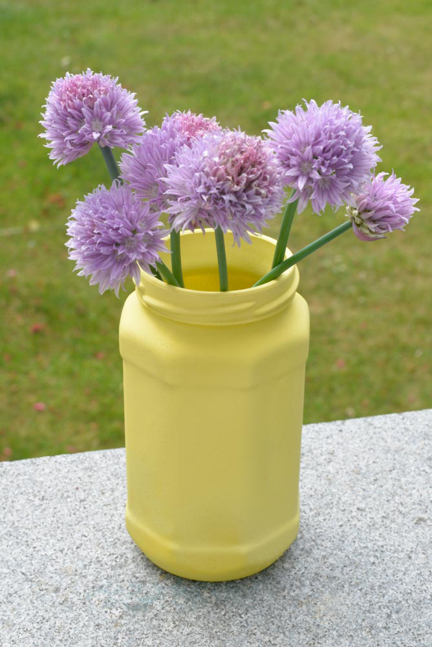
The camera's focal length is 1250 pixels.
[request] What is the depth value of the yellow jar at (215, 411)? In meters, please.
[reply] 0.528 m
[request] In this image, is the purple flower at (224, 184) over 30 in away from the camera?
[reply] No
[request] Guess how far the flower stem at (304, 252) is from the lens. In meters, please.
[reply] 0.512 m
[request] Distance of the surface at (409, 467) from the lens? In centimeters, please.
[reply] 64.3 cm
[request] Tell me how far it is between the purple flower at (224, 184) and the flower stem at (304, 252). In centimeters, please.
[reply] 6.7 cm
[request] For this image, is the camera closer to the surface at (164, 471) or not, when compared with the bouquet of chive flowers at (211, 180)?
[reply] No
